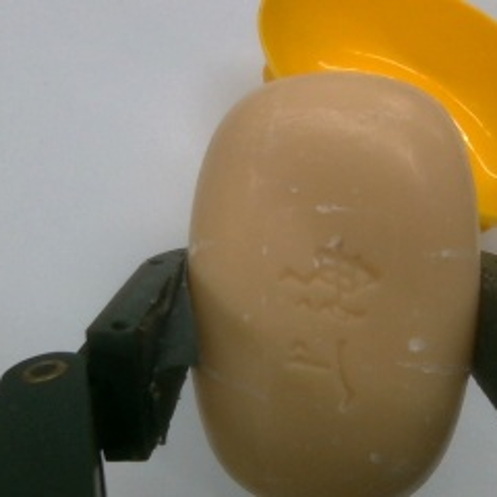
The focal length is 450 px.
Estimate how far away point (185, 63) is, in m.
0.214
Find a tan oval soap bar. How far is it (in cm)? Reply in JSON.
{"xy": [334, 245], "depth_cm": 7.5}
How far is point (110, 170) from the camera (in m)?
0.199
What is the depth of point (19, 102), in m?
0.208
